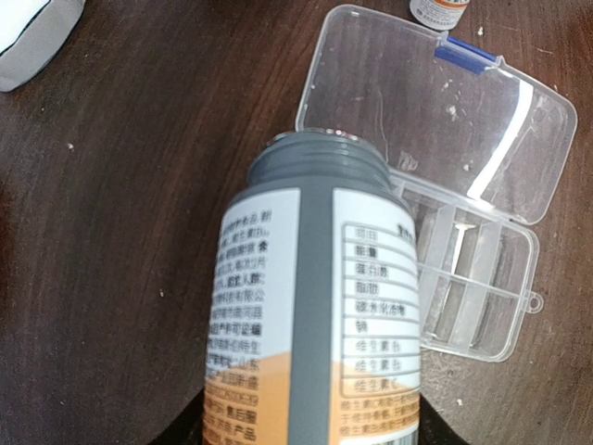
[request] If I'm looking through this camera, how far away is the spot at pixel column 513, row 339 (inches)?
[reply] Approximately 4.8 inches
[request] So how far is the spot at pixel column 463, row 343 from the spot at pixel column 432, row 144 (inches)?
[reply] Approximately 3.9 inches
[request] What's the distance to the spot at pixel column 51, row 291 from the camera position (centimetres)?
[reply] Approximately 14.3 centimetres
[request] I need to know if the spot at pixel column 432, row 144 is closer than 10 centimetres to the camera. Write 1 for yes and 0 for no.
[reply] 0
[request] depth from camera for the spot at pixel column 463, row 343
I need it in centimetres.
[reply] Approximately 13.0 centimetres
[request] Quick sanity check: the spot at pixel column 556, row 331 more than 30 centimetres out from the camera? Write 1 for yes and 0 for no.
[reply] 0
